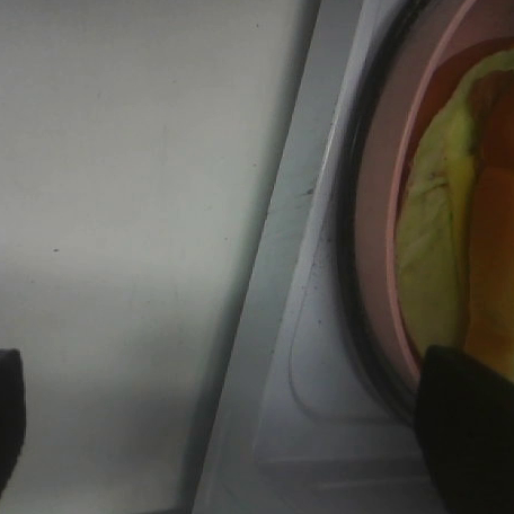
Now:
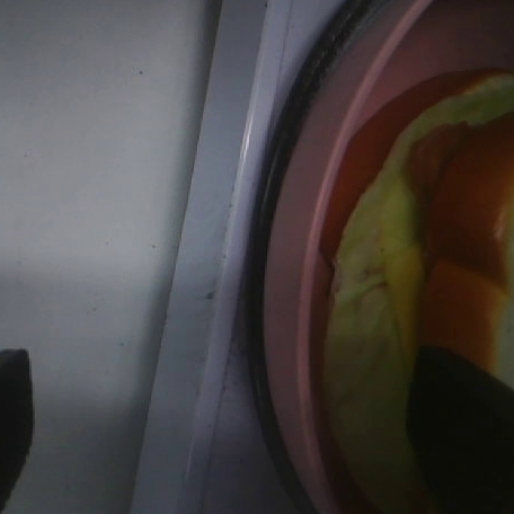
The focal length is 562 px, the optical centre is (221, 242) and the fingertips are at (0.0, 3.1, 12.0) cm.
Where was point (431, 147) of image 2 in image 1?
[487, 84]
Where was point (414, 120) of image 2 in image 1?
[476, 64]
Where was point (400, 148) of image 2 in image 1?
[465, 83]
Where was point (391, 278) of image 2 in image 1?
[451, 180]
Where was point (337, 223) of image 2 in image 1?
[417, 135]
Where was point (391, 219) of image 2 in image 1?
[454, 136]
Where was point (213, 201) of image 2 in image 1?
[315, 122]
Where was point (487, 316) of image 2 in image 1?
out of view
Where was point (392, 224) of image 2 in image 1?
[455, 140]
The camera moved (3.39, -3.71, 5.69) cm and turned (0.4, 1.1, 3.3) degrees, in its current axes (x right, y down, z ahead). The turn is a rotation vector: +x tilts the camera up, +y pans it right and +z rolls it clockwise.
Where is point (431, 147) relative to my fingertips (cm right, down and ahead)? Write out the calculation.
Match in image 1: (487, 84)
Lens distortion: small
With the camera's turn undone = (487, 84) rotated by (-0.4, -1.1, -3.3) degrees = (464, 75)
Shift in y = 75 − 147 = -72 px
Pixels from centre = 75 − 242 = -167 px
Depth = (focal length × move down − pixels from centre × move ahead) ÷ shift = (562 × (-3.71) − (-167) × 5.69) ÷ (-72) = (-2085.02 − (-950.23)) ÷ (-72) = -1134.79 ÷ (-72) = 15.8 cm
Right of the camera = (x − centre x) × depth ÷ focal length = (431 − 221) × 15.8 ÷ 562 = 5.9 cm
Down from the camera = (y − centre y) × depth ÷ focal length = (147 − 242) × 15.8 ÷ 562 = -2.7 cm
Offset = (right, down, depth) − fingertips = (5.9, -2.7, 15.8) − (0.0, 3.1, 12.0) = (5.9, -5.8, 3.8) cm
Between the fingers? no
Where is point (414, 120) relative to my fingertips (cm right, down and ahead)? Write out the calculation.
Match in image 1: (476, 64)
Lens distortion: small
With the camera's turn undone = (476, 64) rotated by (-0.4, -1.1, -3.3) degrees = (452, 56)
Shift in y = 56 − 120 = -64 px
Pixels from centre = 56 − 242 = -186 px
Depth = (focal length × move down − pixels from centre × move ahead) ÷ shift = (562 × (-3.71) − (-186) × 5.69) ÷ (-64) = (-2085.02 − (-1058.34)) ÷ (-64) = -1026.68 ÷ (-64) = 16.0 cm
Right of the camera = (x − centre x) × depth ÷ focal length = (414 − 221) × 16.0 ÷ 562 = 5.5 cm
Down from the camera = (y − centre y) × depth ÷ focal length = (120 − 242) × 16.0 ÷ 562 = -3.5 cm
Offset = (right, down, depth) − fingertips = (5.5, -3.5, 16.0) − (0.0, 3.1, 12.0) = (5.5, -6.6, 4.0) cm
Between the fingers? no
